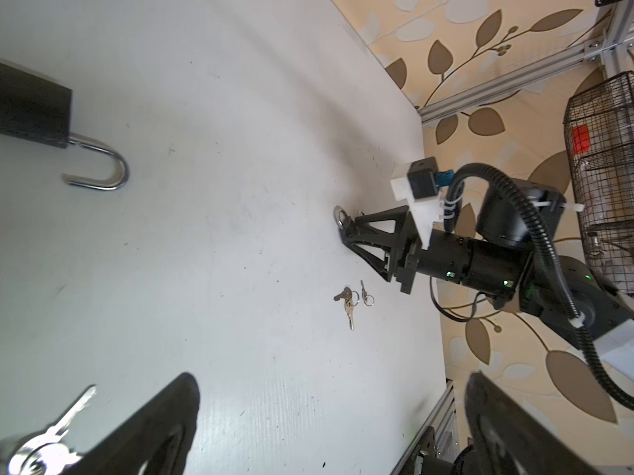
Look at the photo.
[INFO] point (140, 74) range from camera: 7.9 in
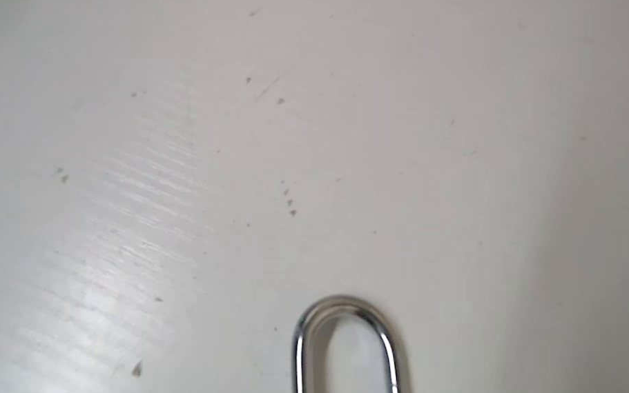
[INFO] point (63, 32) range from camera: 5.6 in
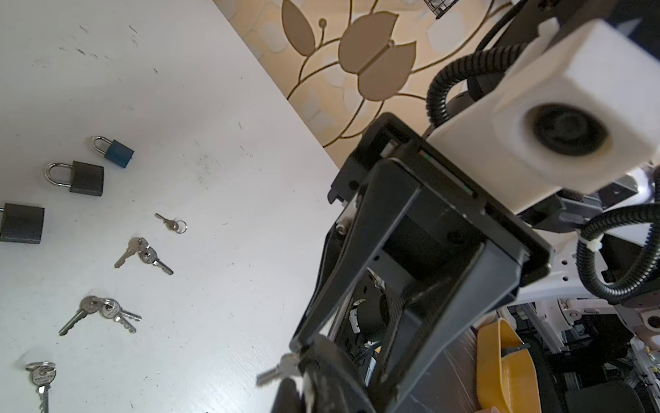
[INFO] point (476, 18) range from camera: 22.8 in
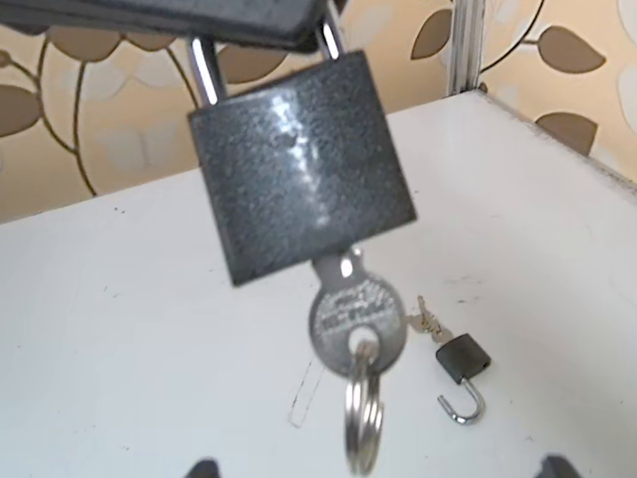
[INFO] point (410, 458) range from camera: 16.3 in
